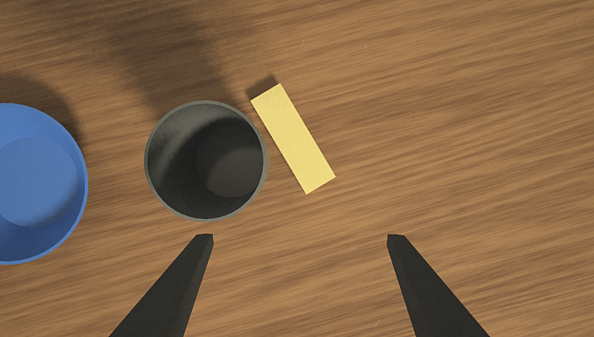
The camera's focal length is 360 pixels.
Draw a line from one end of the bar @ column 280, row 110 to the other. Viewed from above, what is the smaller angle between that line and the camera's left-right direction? 59°
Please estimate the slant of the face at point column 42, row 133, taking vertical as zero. 38°
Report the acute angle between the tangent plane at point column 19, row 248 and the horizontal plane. 54°
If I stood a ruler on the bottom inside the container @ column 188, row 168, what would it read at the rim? 8 cm
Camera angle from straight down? 2°
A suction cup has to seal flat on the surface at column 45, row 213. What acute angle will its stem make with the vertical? 0°
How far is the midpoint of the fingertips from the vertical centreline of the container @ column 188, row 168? 5 cm
